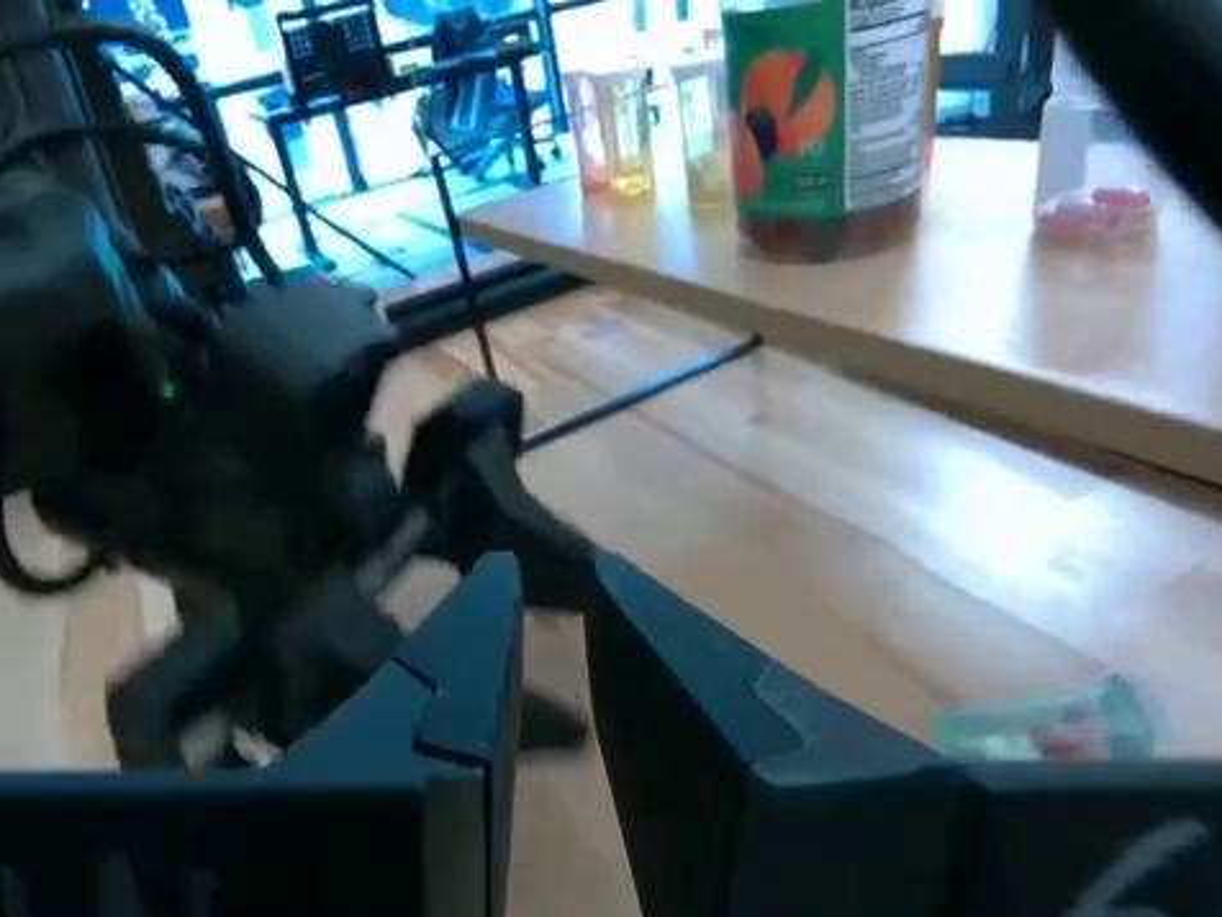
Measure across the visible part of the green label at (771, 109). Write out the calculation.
Physical size ~ 3.5 cm
Edge pixels: (732, 109), (840, 109)
Size in pixels = 840 - 732 = 108 px
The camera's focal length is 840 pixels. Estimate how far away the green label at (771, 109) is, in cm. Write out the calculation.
Distance from the camera = focal length * physical size / size in pixels = 840 * 3.5 / 108 = 27.2 cm
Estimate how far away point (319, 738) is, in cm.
6.1
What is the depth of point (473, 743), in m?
0.061
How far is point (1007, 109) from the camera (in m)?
2.817
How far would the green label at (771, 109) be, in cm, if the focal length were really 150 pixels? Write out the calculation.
Distance from the camera = focal length * physical size / size in pixels = 150 * 3.5 / 108 = 4.9 cm
